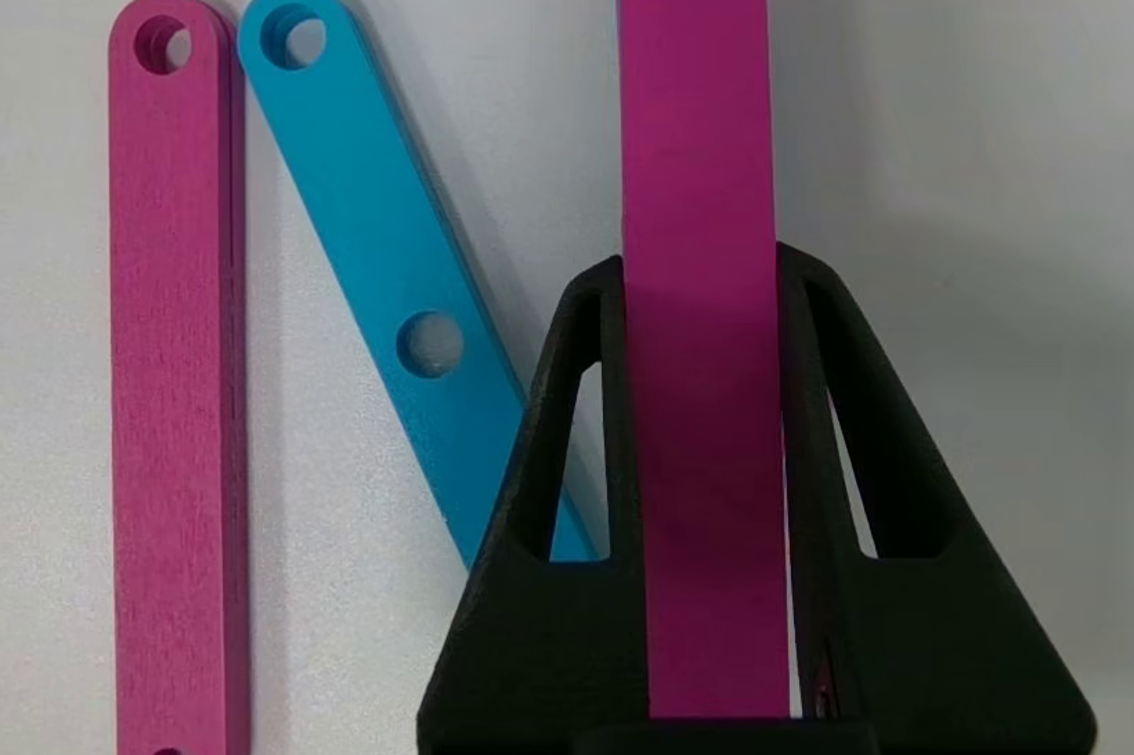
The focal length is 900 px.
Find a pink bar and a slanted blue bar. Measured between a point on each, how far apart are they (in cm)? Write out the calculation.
Pink bar: pixel (692, 89), depth ≈ 11.8 cm
Slanted blue bar: pixel (367, 227), depth ≈ 13.5 cm
Offset in the image plane ≈ 5.0 cm
Depth offset = 13.5 - 11.8 = 1.7 cm
Straight-line distance = sqrt(offset in the image plane^2 + depth offset^2) = sqrt(5.0^2 + 1.7^2) = 5.3 cm
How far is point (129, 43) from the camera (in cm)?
13.7
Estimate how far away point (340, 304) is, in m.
0.14
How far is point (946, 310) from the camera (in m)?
0.13
